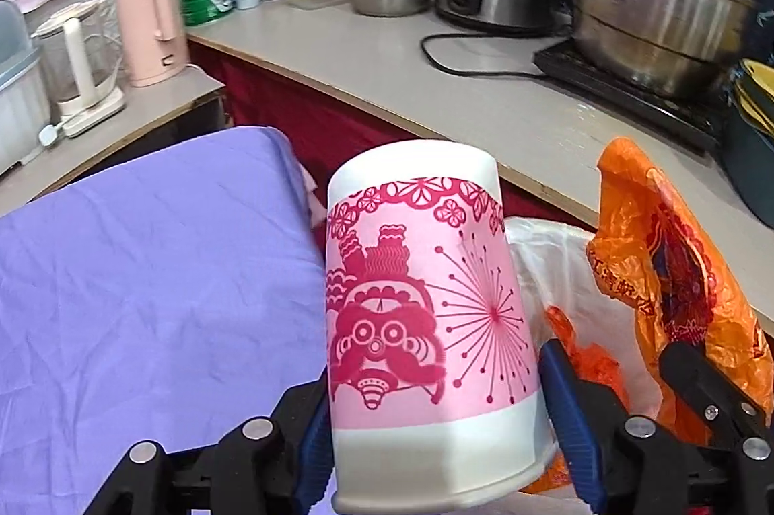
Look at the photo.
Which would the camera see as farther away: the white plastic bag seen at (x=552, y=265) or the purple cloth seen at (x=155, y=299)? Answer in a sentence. The farther one is the white plastic bag.
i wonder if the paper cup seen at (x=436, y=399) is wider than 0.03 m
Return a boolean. True
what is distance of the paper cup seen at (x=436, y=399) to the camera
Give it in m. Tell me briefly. Looks like 0.079 m.
